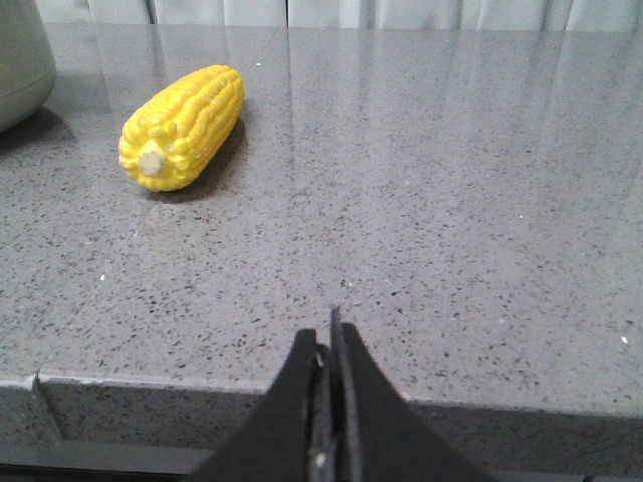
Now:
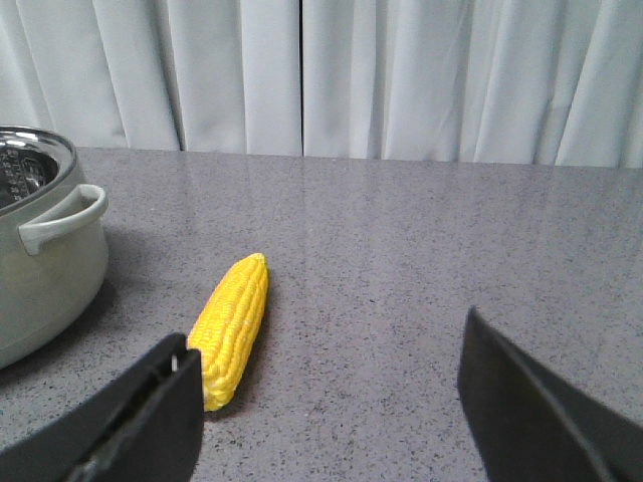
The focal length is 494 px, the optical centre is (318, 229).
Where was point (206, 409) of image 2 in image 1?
[165, 188]
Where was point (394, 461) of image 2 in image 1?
[394, 230]
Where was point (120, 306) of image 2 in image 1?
[69, 124]
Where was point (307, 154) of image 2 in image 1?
[293, 25]
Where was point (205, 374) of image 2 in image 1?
[159, 129]
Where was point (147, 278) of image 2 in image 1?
[104, 105]
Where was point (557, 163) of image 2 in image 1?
[567, 29]
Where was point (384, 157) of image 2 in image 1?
[378, 26]
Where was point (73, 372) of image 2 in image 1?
[8, 169]
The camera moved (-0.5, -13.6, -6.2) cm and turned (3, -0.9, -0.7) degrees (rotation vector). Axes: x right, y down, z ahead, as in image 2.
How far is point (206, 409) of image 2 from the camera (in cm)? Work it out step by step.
Match in image 1: (165, 188)
Lens distortion: small
With the camera's turn undone = (165, 188) rotated by (-3, 0.9, 0.7) degrees = (174, 212)
Shift in y = 212 − 409 = -197 px
Pixels from centre = 212 − 229 = -17 px
Depth = (focal length × move down − pixels from centre × move ahead) ÷ shift = (494 × (-13.6) − (-17) × (-6.2)) ÷ (-197) = (-6718.4 − 105.4) ÷ (-197) = -6823.8 ÷ (-197) = 34.6 cm
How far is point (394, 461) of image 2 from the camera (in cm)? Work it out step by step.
Match in image 1: (394, 230)
Lens distortion: small
With the camera's turn undone = (394, 230) rotated by (-3, 0.9, 0.7) degrees = (402, 257)
Shift in y = 257 − 461 = -204 px
Pixels from centre = 257 − 229 = 28 px
Depth = (focal length × move down − pixels from centre × move ahead) ÷ shift = (494 × (-13.6) − 28 × (-6.2)) ÷ (-204) = (-6718.4 − (-173.6)) ÷ (-204) = -6544.8 ÷ (-204) = 32.1 cm
